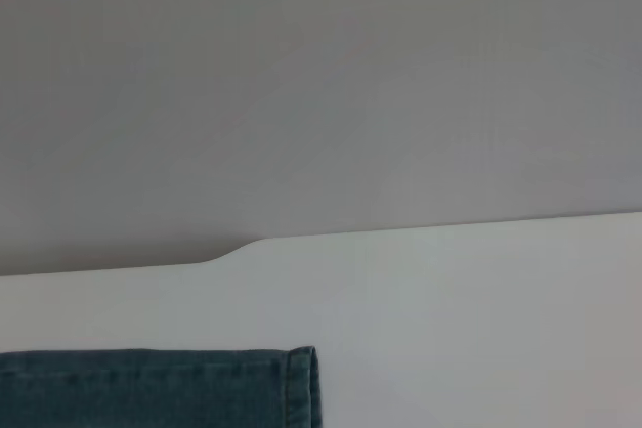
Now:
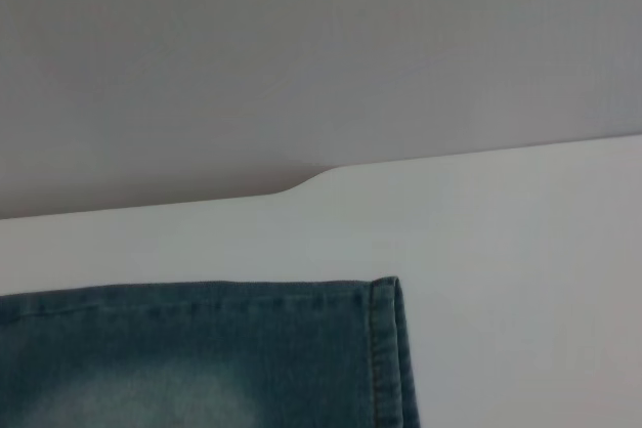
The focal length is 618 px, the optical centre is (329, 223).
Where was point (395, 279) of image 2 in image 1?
[312, 348]
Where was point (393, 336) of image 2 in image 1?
[307, 405]
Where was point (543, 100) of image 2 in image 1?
[447, 189]
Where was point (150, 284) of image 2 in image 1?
[69, 350]
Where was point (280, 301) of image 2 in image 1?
[199, 370]
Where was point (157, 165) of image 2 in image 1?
[85, 232]
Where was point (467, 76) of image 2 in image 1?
[380, 164]
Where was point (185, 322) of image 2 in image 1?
[103, 389]
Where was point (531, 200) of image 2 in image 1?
[438, 277]
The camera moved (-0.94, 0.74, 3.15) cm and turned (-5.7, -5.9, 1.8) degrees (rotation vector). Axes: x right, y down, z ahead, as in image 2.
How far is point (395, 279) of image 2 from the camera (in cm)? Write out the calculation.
In image 1: (312, 348)
Lens distortion: small
With the camera's turn undone = (312, 348) rotated by (5.7, 5.9, -1.8) degrees = (378, 285)
Parallax in x = 378 - 395 = -17 px
Pixels from centre = 378 - 329 = 49 px
Depth = (focal length * move right - pixels from centre * move ahead) / parallax = (618 * (-0.94) - 49 * 3.15) / (-17) = (-580.92 - 154.35) / (-17) = -735.27 / (-17) = 43.3 cm
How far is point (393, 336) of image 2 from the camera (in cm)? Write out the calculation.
In image 1: (307, 405)
Lens distortion: small
With the camera's turn undone = (307, 405) rotated by (5.7, 5.9, -1.8) degrees = (375, 340)
Parallax in x = 375 - 393 = -18 px
Pixels from centre = 375 - 329 = 46 px
Depth = (focal length * move right - pixels from centre * move ahead) / parallax = (618 * (-0.94) - 46 * 3.15) / (-18) = (-580.92 - 144.9) / (-18) = -725.82 / (-18) = 40.3 cm
